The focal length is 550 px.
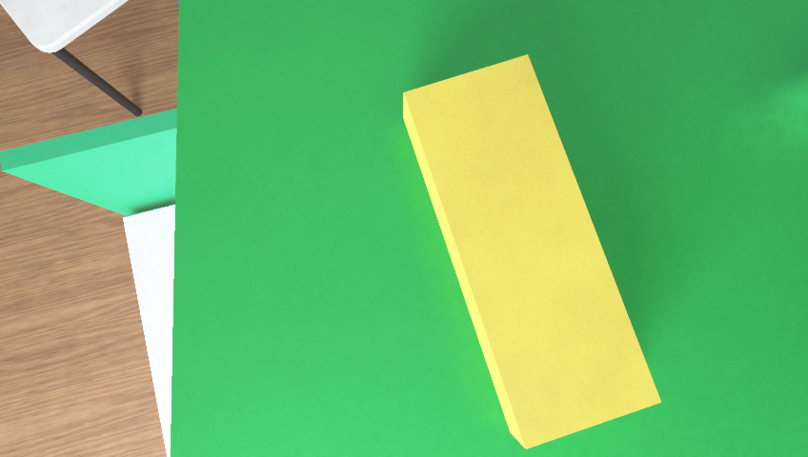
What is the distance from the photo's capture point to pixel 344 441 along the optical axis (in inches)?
8.94

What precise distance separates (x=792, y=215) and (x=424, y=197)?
16.4 cm

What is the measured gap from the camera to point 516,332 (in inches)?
8.10

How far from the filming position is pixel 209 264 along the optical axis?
0.239 metres

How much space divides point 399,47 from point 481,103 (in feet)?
0.194

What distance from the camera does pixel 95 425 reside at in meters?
1.600

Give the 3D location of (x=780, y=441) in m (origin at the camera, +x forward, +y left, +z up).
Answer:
(0.228, -0.157, -0.089)

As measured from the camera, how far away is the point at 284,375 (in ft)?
0.759

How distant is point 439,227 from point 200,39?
0.142 metres

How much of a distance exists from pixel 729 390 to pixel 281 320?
7.57 inches

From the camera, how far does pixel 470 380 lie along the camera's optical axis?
0.231m

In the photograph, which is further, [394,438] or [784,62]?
[784,62]

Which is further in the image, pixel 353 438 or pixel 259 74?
pixel 259 74

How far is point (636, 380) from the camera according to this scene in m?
0.203

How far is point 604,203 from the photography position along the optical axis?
0.244m

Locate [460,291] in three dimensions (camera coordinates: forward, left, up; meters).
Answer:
(0.237, -0.025, -0.027)
